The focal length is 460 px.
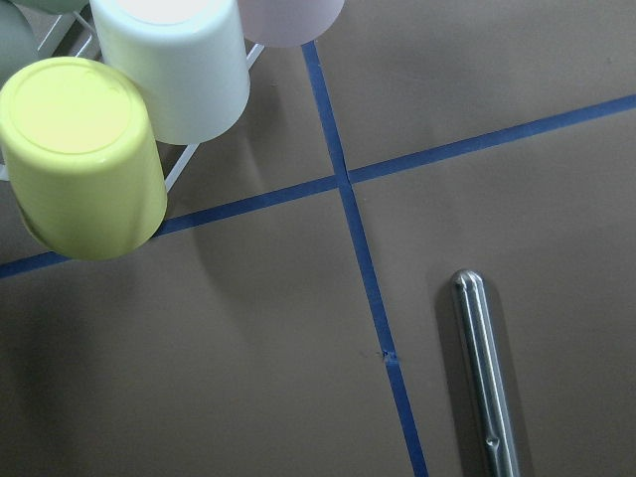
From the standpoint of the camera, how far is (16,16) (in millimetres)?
254

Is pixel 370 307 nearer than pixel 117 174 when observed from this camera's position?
No

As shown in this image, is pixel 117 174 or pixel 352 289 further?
pixel 352 289

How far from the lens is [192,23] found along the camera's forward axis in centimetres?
18.4

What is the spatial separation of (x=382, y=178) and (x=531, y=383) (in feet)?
0.603

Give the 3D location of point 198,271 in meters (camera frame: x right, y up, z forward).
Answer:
(-0.088, -0.022, 0.337)

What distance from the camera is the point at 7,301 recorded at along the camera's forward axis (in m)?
0.341

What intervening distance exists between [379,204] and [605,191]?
0.162 meters

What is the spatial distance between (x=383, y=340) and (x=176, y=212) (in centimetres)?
17.7

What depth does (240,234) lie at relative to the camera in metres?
0.336

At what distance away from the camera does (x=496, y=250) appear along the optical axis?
33.2cm

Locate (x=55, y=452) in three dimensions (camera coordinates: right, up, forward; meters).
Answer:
(-0.197, -0.158, 0.344)

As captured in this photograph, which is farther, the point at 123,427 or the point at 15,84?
the point at 123,427

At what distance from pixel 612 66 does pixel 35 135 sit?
36.1 centimetres

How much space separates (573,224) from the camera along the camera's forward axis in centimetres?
33.1

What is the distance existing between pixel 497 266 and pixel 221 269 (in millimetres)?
200

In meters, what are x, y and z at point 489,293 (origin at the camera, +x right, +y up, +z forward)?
(0.123, -0.038, 0.334)

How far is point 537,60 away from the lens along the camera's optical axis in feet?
1.074

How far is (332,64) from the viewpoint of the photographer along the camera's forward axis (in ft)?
1.085

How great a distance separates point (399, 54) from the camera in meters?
0.329

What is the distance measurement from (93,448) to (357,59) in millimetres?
345
